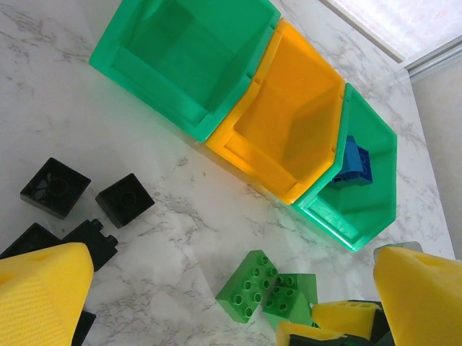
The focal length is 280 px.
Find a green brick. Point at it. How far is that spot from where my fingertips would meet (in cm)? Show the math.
Where the fingertips would meet: pixel (232, 259), depth ≈ 9.5 cm
Green brick: pixel (241, 295), depth ≈ 25.5 cm
Forward = object depth − fingertip depth = 25.5 − 9.5 = 16.0 cm
Right of the fingertips ≈ 0.9 cm
Down from the fingertips ≈ 8.3 cm
Distance = √(forward² + right² + down²) = √(16.0² + 0.9² + 8.3²) = 18.0 cm
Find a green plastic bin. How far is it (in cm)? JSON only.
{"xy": [186, 55], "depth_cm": 32.8}
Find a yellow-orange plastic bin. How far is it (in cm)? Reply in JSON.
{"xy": [278, 135], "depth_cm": 37.7}
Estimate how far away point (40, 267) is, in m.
0.074
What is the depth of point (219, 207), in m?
0.297
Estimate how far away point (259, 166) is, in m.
0.293
